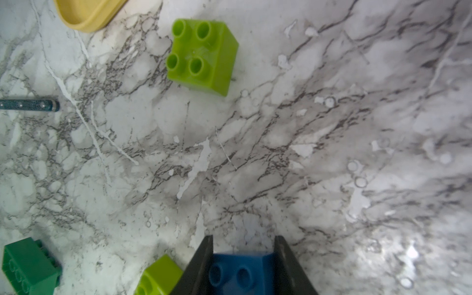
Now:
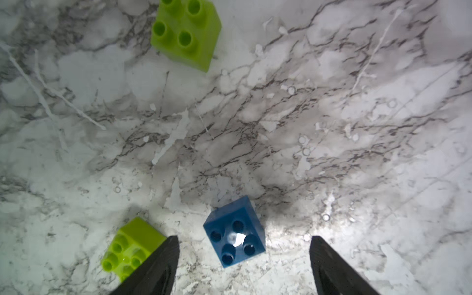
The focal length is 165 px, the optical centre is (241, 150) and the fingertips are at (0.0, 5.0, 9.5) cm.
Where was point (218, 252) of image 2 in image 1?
out of view
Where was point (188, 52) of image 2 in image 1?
[201, 79]
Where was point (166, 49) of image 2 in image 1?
[181, 79]
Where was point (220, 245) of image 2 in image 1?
out of view
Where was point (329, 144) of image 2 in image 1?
[397, 170]
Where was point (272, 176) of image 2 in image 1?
[313, 216]
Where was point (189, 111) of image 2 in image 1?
[210, 140]
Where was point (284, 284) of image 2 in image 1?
out of view
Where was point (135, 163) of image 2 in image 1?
[162, 197]
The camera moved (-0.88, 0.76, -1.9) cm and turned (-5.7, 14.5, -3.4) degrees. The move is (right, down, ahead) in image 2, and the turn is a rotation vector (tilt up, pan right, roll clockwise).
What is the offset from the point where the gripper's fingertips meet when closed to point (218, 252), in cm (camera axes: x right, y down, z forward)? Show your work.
Match in image 1: out of view, so can't triangulate
Estimated depth ≈ 10.5 cm
Right of the camera ≈ -1.5 cm
Down from the camera ≈ 6.1 cm
From the fingertips = (right, down, depth) - fingertips = (-1.5, 6.1, 10.5) - (0.0, 5.0, 9.5) = (-1.5, 1.1, 1.0) cm
Between the fingers? maybe
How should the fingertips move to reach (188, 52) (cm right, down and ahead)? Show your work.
Match in image 1: (201, 79)
Lens distortion: small
Corrected for the turn = (201, 79) rotated by (5.7, -14.5, 3.4) degrees = (155, 46)
Parallax in x = 155 - 188 = -33 px
Pixels from centre = 155 - 241 = -86 px
Depth = (focal length · move right - pixels from centre · move ahead) / parallax = (165 · (-0.88) - (-86) · (-1.9)) / (-33) = (-145.2 - 163.4) / (-33) = -308.6 / (-33) = 9.4 cm
Right of the camera ≈ -3.0 cm
Down from the camera ≈ -5.2 cm
From the fingertips = (right, down, depth) - fingertips = (-3.0, -5.2, 9.4) - (0.0, 5.0, 9.5) = (-3.0, -10.2, -0.1) cm
Between the fingers? no
